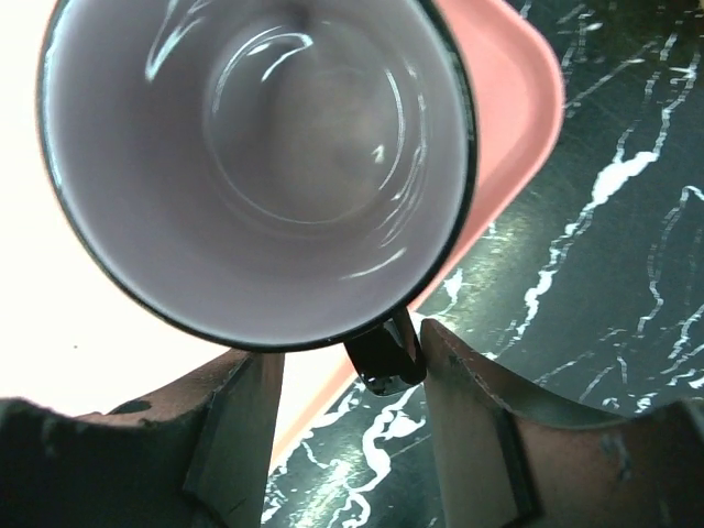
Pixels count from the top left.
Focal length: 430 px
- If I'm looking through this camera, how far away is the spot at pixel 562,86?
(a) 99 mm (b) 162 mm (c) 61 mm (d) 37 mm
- (b) 162 mm
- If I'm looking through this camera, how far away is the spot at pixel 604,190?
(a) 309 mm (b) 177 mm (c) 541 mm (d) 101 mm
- (b) 177 mm
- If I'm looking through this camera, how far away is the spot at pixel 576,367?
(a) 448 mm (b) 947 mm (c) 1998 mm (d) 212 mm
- (d) 212 mm
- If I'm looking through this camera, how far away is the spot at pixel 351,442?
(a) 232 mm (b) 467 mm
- (a) 232 mm
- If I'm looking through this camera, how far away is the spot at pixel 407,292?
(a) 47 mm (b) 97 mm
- (b) 97 mm
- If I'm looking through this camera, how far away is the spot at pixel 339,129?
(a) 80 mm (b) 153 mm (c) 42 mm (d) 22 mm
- (b) 153 mm
